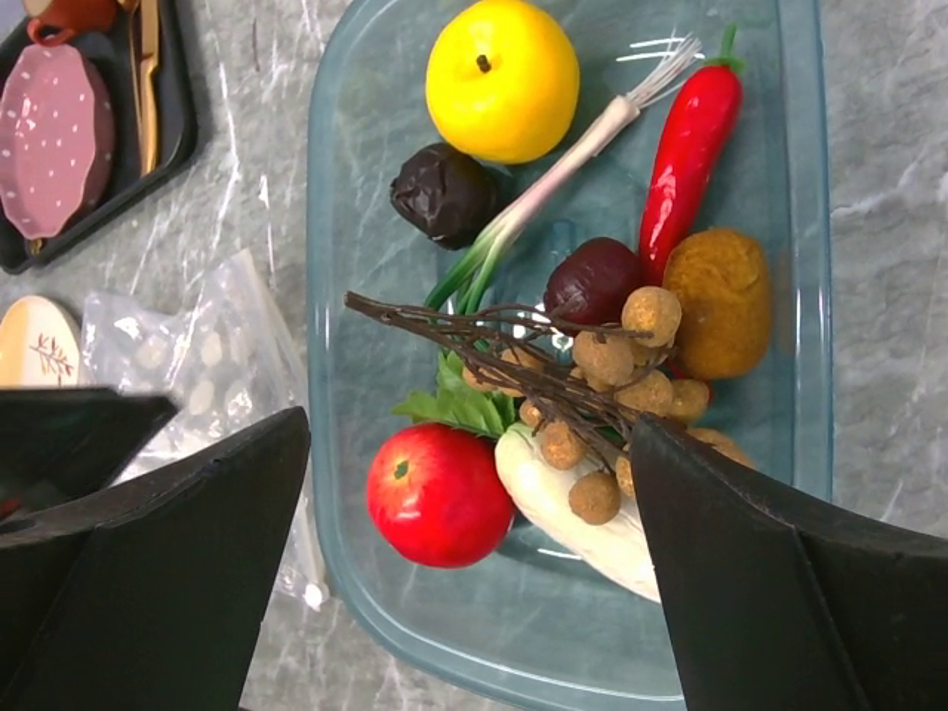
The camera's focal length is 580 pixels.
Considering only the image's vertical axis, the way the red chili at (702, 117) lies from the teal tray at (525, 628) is up.
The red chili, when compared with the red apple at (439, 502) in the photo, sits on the right.
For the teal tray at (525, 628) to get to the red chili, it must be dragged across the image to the right.
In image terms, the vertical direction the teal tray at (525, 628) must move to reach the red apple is up.
